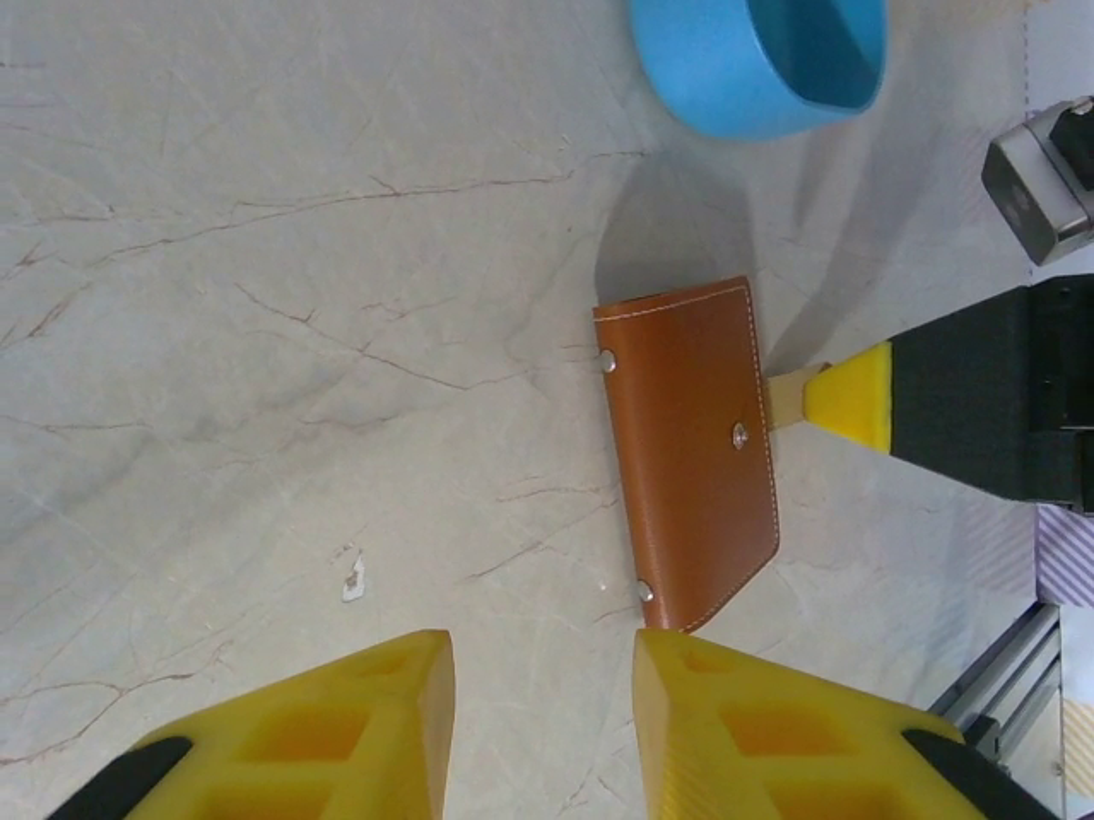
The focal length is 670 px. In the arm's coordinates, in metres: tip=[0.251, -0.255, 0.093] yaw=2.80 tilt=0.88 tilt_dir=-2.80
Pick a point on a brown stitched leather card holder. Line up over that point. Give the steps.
Brown stitched leather card holder: at (686, 385)
Where the gripper would land: (308, 586)
Offset right in the picture ≈ 0.112 m
Offset up in the picture ≈ 0.048 m
Picture right, in the arm's axes = (cos(yaw), sin(yaw)) = (cos(2.80), sin(2.80)) = (-0.942, 0.335)
Picture up, in the arm's axes = (-sin(yaw), cos(yaw)) = (-0.335, -0.942)
Move = offset right × picture right + offset up × picture up = 0.112 × (-0.942, 0.335) + 0.048 × (-0.335, -0.942) = (-0.122, -0.008) m
New position = tip + move = (0.251, -0.255) + (-0.122, -0.008) = (0.129, -0.263) m
Distance to move = √((-0.122)² + (-0.008)²) = 0.122 m
Lined up before the move (within 0.02 m)? 0.122 ≥ 0.02, so no
